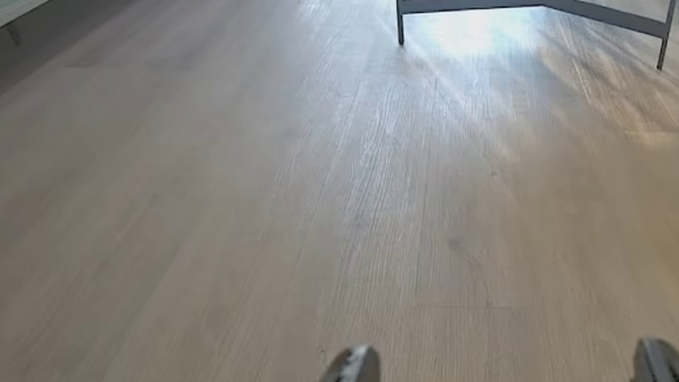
The z-distance from the camera to the surface at (112, 294) is 3 ft.
From the lens, the surface at (427, 311) is about 3 ft away.
The camera depth at the surface at (480, 95) is 5 ft.
In this photo, of the surface at (511, 210) and the surface at (553, 143), the one closer to the camera is the surface at (511, 210).
